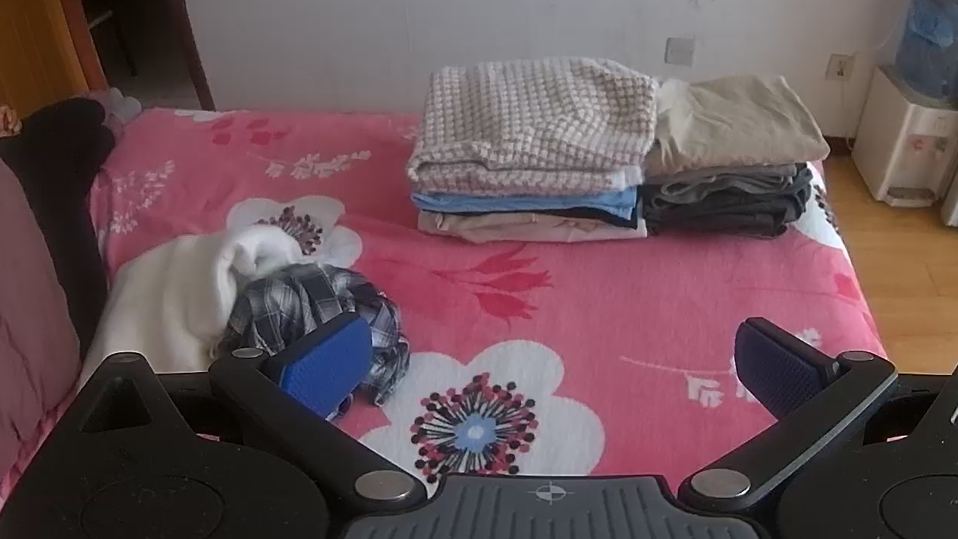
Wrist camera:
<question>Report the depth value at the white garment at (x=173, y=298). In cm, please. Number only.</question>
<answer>49.8</answer>
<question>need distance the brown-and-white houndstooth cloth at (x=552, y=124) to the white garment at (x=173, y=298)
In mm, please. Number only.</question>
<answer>470</answer>
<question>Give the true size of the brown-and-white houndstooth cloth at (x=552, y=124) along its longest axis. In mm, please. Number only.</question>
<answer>278</answer>
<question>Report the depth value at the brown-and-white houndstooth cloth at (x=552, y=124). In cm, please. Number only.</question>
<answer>64.3</answer>
